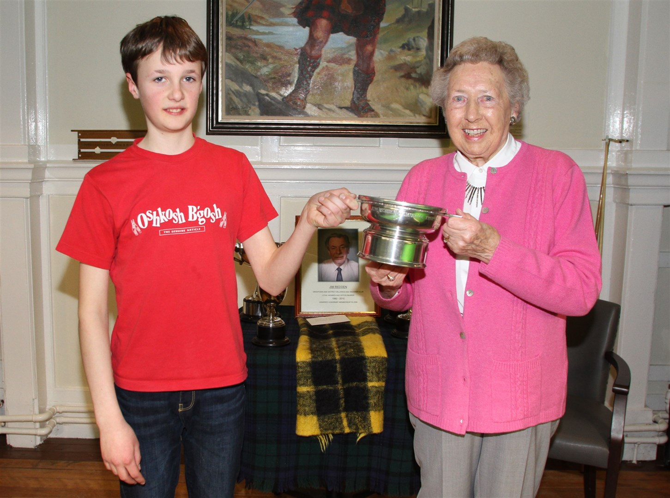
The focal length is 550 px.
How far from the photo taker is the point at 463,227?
131 centimetres

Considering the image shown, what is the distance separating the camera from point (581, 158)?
2.86 m

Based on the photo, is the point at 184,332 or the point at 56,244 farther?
the point at 56,244

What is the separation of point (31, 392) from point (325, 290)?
1.66 meters

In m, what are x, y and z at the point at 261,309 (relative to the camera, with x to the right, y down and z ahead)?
(-0.35, 0.29, 2.59)

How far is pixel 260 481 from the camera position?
7.32ft

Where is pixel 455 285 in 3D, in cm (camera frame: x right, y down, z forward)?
(33, 10, 150)

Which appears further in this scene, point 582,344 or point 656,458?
point 656,458

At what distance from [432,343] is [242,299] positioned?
5.37 ft

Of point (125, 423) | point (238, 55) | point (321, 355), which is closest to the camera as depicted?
point (125, 423)

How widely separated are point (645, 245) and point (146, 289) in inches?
99.0

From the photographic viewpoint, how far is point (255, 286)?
2713 mm

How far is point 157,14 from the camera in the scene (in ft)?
9.04

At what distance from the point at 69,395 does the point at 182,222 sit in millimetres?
2171

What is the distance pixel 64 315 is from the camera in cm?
294

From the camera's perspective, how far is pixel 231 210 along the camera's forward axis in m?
1.41

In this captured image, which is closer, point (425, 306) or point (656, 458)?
point (425, 306)

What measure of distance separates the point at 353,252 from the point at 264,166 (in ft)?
2.09

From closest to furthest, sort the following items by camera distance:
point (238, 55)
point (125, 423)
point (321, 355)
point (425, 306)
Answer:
point (125, 423) → point (425, 306) → point (321, 355) → point (238, 55)

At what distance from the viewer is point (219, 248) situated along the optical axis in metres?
1.36

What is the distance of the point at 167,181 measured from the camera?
1338 millimetres

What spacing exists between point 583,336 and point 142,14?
2.64 metres

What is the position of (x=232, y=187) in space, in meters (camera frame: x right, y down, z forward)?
(-0.26, -0.16, 1.42)
